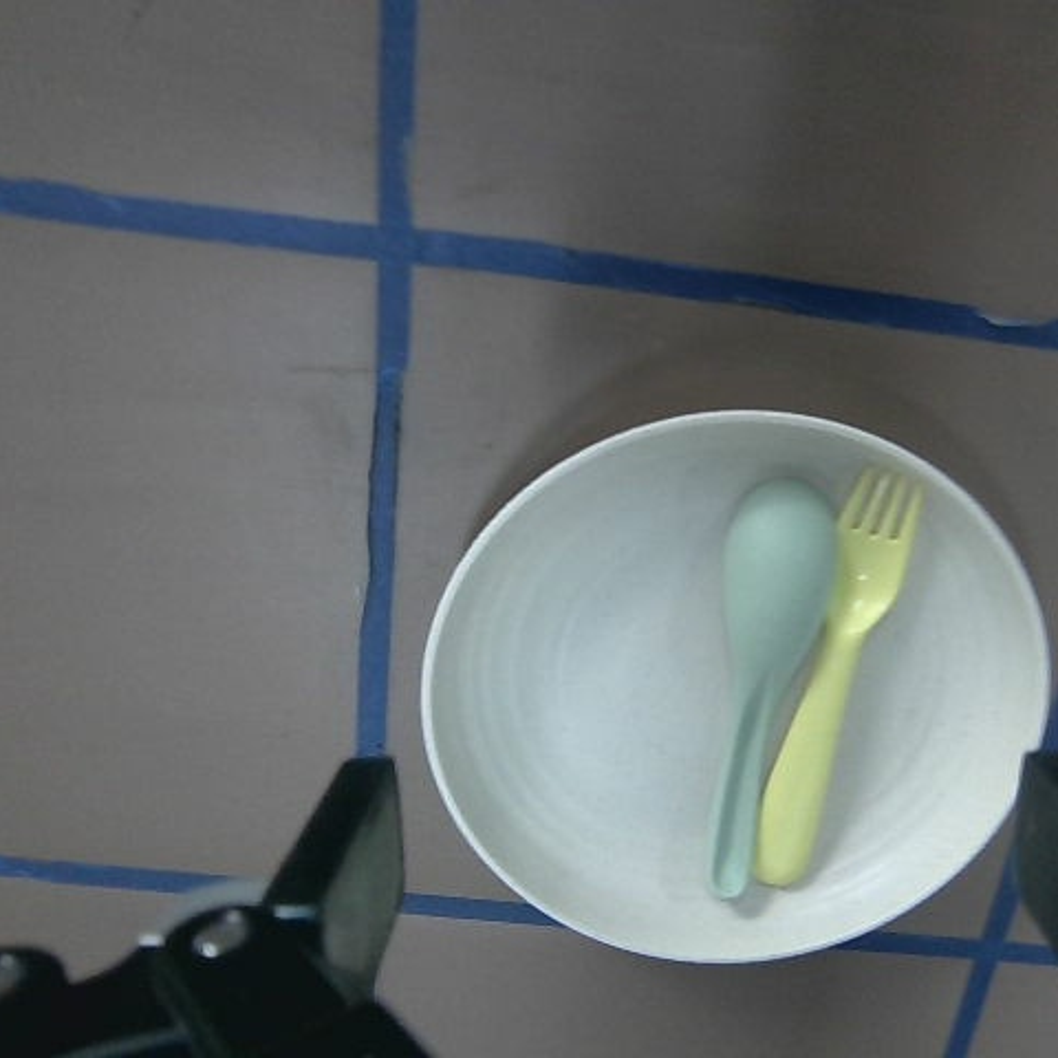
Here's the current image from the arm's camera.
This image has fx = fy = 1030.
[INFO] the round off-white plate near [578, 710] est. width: 19.9 centimeters
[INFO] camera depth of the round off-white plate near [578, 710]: 35.0 centimeters
